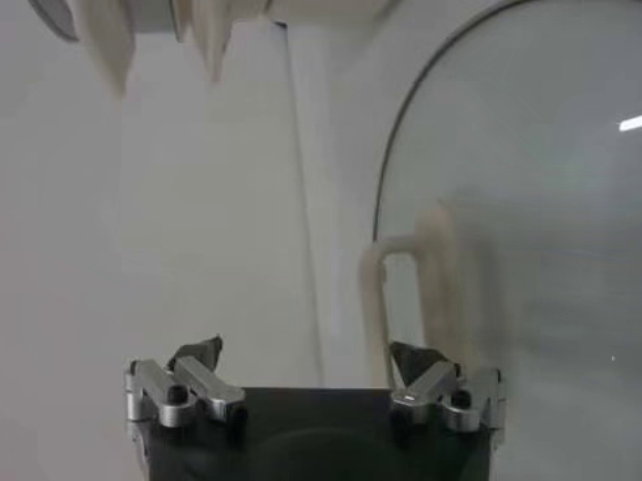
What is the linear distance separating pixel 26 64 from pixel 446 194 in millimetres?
553

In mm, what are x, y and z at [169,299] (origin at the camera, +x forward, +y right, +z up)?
(552, -200, -78)

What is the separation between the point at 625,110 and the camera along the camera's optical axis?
16.3cm

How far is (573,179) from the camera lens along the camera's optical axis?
187mm

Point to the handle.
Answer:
[420, 282]

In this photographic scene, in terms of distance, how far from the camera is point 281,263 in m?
0.583

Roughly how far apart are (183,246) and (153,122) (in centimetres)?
16.8

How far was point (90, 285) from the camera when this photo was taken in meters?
0.532

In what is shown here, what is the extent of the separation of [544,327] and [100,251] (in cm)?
50.9

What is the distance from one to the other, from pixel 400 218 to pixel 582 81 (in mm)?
169

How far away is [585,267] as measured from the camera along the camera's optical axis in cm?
18.7

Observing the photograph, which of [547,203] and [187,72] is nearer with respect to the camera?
[547,203]

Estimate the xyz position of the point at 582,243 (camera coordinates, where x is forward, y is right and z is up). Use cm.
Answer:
(18.7, 10.9, -0.1)

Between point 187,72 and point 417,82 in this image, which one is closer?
point 417,82

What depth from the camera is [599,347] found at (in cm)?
18.6

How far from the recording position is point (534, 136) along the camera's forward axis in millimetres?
203

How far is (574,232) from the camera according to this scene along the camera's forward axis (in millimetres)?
190
